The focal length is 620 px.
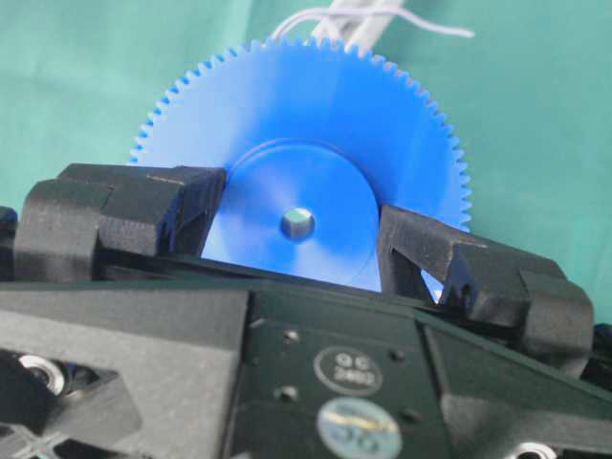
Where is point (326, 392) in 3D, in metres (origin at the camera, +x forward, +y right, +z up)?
(0.081, 0.003, -0.020)

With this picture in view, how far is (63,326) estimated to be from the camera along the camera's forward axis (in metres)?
0.089

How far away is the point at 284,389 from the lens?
0.081 meters

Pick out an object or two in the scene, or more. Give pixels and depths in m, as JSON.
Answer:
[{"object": "gear", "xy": [316, 124], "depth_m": 0.177}]

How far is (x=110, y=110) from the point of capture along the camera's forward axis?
312 millimetres

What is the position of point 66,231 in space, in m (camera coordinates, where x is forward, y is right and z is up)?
(0.113, -0.043, 0.001)

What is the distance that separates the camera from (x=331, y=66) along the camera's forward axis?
0.569 feet

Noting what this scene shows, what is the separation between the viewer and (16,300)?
3.59 inches

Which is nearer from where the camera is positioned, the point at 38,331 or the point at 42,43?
the point at 38,331

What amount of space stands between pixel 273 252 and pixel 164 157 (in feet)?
0.139

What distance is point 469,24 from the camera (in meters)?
0.310

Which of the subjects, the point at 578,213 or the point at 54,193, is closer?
the point at 54,193

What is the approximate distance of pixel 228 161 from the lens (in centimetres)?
18.1

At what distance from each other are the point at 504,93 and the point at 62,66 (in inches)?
8.77

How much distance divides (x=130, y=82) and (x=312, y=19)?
0.313ft

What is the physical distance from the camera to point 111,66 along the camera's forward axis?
308mm

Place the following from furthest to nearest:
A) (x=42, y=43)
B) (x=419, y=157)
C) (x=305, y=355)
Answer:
(x=42, y=43), (x=419, y=157), (x=305, y=355)
